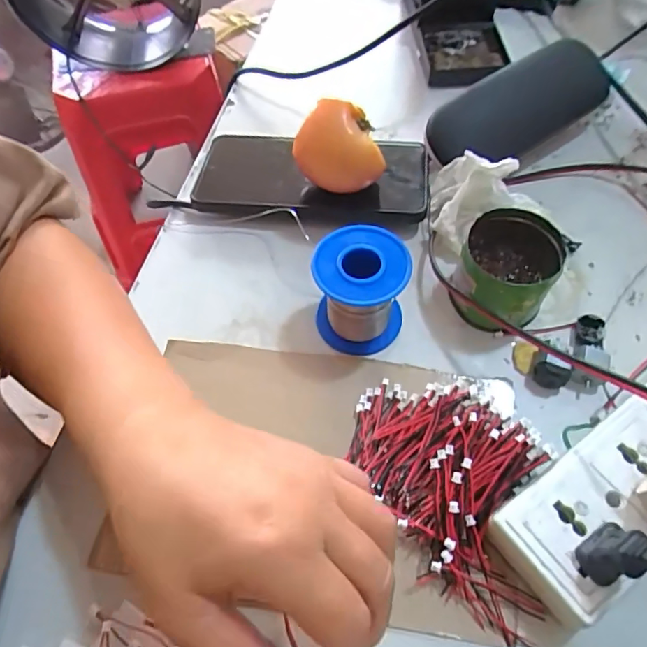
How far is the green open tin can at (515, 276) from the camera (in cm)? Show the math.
Opposite edges: (499, 208), (499, 330)
Physical size across the line of sight ≈ 7.4 cm
Apparent size = 330 - 208 = 122 px
Focal length ≈ 520 px
Distance from the camera = focal length × physical size / apparent size = 520 × 7.4 / 122 = 31.5 cm
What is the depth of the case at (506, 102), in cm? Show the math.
Opposite edges: (432, 158), (598, 58)
Physical size across the line of sight ≈ 14.4 cm
Apparent size = √((598 - 432)² + (158 - 58)²) = 194 px
Distance from the camera = focal length × physical size / apparent size = 520 × 14.4 / 194 = 38.6 cm
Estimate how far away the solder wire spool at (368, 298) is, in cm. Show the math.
Opposite edges: (361, 224), (361, 355)
Physical size across the line of sight ≈ 7.8 cm
Apparent size = 355 - 224 = 131 px
Distance from the camera = focal length × physical size / apparent size = 520 × 7.8 / 131 = 31.0 cm
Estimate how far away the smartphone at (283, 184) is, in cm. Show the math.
Opposite edges: (201, 168), (426, 181)
Physical size across the line of sight ≈ 16.3 cm
Apparent size = √((426 - 201)² + (181 - 168)²) = 225 px
Distance from the camera = focal length × physical size / apparent size = 520 × 16.3 / 225 = 37.7 cm
